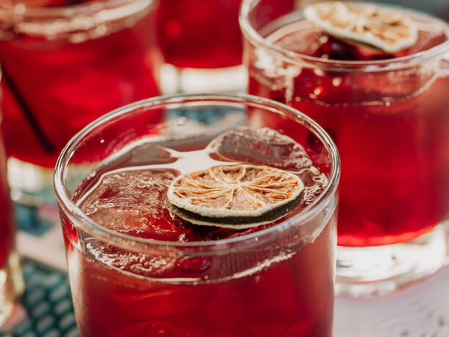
What is the maximum extent of the dried citrus slice garnish at column 234, row 195 in inches? Format: JSON Answer: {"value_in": 1.6}
Give me a length estimate for the glass rim at column 193, row 246. Give it in inches. Format: JSON Answer: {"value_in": 3.3}
Estimate the distance from the camera to the clear glass tumbler at column 199, row 288. Give it in inches. Format: JSON Answer: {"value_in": 16.9}
